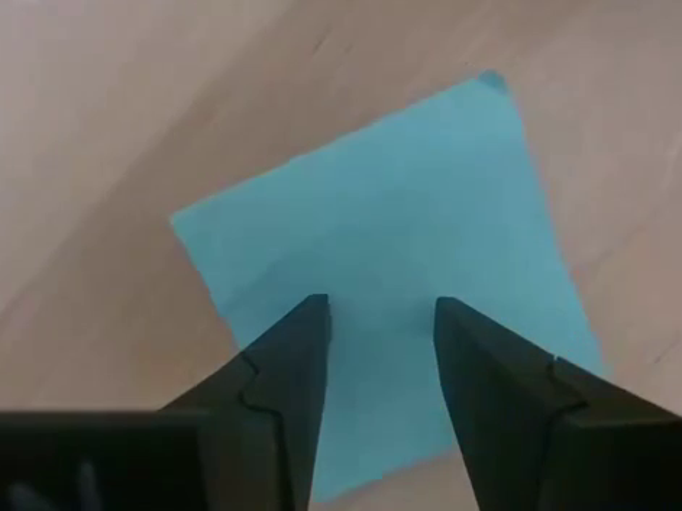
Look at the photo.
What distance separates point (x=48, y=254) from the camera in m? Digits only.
0.103
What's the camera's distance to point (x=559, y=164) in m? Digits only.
0.110
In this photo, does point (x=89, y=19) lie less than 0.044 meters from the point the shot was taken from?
nope
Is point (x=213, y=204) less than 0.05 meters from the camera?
nope
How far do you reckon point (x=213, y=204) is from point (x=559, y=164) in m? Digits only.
0.081
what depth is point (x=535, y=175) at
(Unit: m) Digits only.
0.109
